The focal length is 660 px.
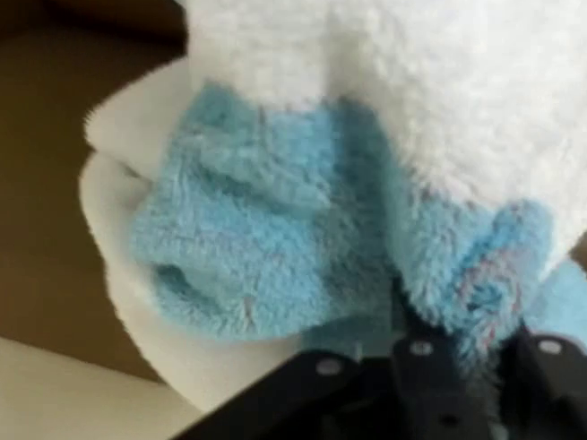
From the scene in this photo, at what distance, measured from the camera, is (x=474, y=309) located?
0.436 ft

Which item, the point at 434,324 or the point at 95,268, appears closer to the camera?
the point at 434,324

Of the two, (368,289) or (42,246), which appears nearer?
(368,289)

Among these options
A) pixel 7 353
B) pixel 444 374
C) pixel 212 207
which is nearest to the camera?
pixel 444 374

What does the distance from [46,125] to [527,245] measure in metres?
0.79

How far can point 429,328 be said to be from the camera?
0.454 feet

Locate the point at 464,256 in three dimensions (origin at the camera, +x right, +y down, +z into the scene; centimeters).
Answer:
(3.5, 0.7, 13.1)

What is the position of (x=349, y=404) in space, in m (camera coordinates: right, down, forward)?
(0.010, 0.033, 0.115)

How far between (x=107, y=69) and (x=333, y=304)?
87.2 centimetres

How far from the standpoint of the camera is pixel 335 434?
0.12 meters

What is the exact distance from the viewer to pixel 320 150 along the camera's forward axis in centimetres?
13.5

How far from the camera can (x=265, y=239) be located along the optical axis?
142 mm

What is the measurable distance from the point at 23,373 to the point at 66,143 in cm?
27.4

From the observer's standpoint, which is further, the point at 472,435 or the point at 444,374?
the point at 444,374

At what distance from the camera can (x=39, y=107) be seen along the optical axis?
0.86 m

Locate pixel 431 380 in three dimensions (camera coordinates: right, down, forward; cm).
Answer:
(2.4, 2.8, 11.3)

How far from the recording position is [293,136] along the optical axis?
0.441 feet

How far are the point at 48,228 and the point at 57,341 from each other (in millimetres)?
135

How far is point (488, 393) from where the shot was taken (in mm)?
138

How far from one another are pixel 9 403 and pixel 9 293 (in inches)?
4.78

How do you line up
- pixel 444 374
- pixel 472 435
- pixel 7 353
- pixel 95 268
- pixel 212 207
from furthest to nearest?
pixel 7 353 > pixel 95 268 > pixel 212 207 > pixel 444 374 > pixel 472 435

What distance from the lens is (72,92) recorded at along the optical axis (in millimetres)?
886

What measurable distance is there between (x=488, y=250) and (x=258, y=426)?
0.06 metres
